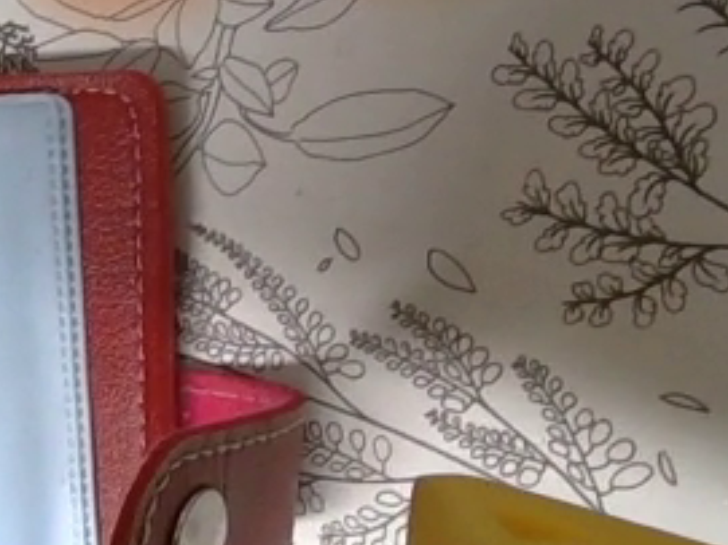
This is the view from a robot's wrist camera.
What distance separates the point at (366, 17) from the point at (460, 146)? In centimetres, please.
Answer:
2.0 cm or so.
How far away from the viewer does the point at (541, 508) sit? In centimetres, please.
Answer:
8.9 cm, roughly.
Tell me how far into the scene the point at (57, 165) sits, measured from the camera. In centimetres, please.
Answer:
Approximately 14.1 cm.
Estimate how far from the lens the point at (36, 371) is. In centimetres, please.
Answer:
Approximately 14.9 cm.
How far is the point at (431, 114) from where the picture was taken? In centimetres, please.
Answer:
Roughly 13.0 cm from the viewpoint.
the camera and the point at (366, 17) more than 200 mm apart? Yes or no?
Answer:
no
